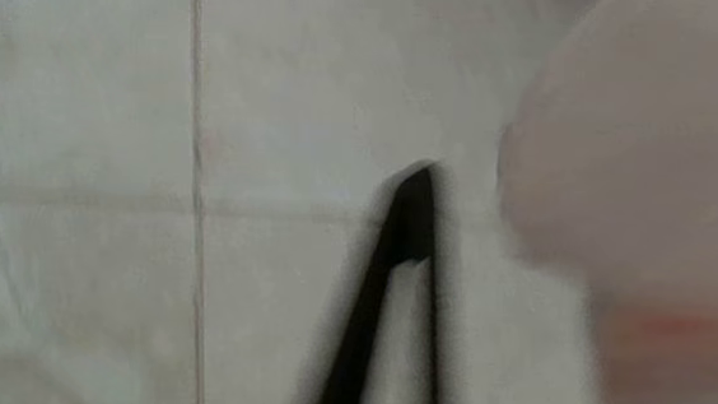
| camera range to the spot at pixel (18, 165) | 34.8 centimeters |
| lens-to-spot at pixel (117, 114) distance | 34.1 centimeters |
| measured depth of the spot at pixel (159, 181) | 35.1 centimeters |
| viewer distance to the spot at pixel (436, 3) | 32.6 centimeters |
